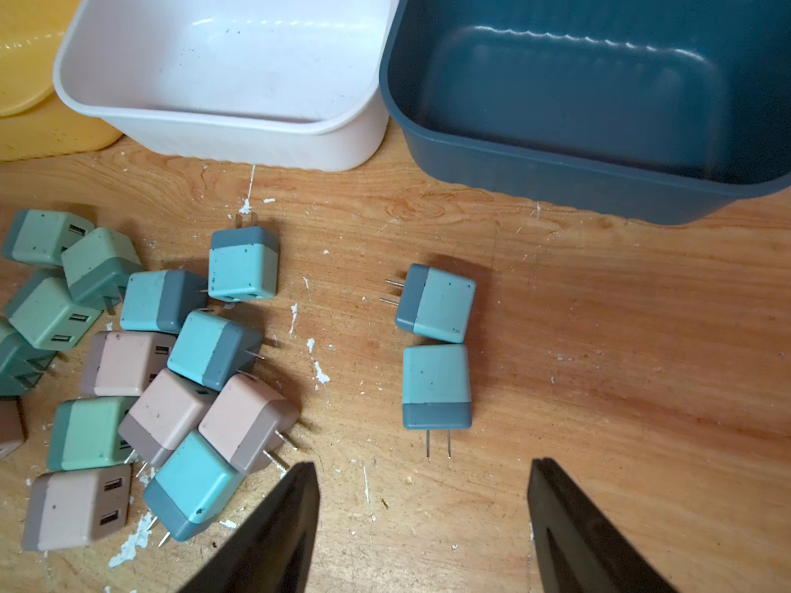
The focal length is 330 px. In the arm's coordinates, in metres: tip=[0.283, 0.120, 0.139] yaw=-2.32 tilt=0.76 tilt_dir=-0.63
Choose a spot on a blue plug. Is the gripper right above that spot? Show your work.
Blue plug: at (435, 385)
Spot straight below the gripper: (442, 435)
Offset right in the picture ≈ -0.005 m
Offset up in the picture ≈ 0.027 m
Picture right, in the arm's axes = (cos(yaw), sin(yaw)) = (cos(-2.32), sin(-2.32)) = (-0.681, -0.732)
Picture up, in the arm's axes = (-sin(yaw), cos(yaw)) = (0.732, -0.681)
Move = offset right × picture right + offset up × picture up = -0.005 × (-0.681, -0.732) + 0.027 × (0.732, -0.681) = (0.023, -0.015) m
New position = tip + move = (0.283, 0.120) + (0.023, -0.015) = (0.306, 0.105) m
Distance to move = √(0.023² + (-0.015)²) = 0.027 m
Lined up (within 0.02 m)? 0.027 ≥ 0.02, so no
